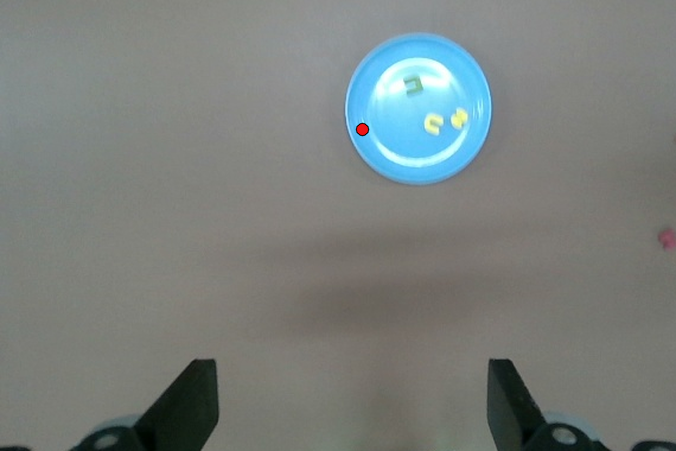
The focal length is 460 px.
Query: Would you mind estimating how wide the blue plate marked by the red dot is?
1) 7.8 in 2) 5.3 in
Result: 1)
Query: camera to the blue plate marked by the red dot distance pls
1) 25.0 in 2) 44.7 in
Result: 1)
